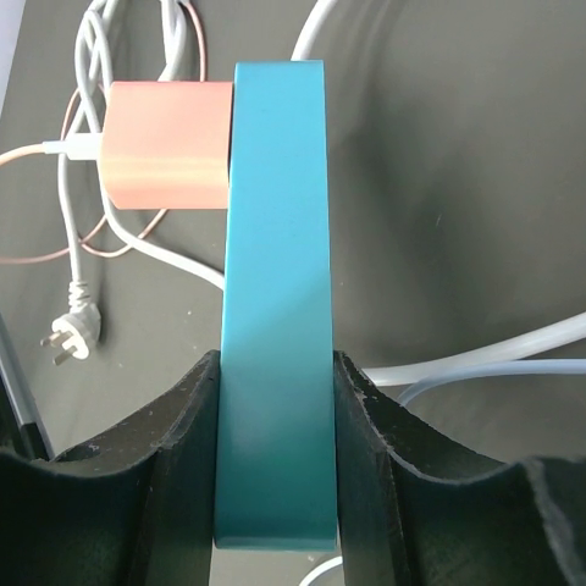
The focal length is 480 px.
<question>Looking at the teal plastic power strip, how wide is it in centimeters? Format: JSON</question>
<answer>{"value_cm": 2.9}</answer>
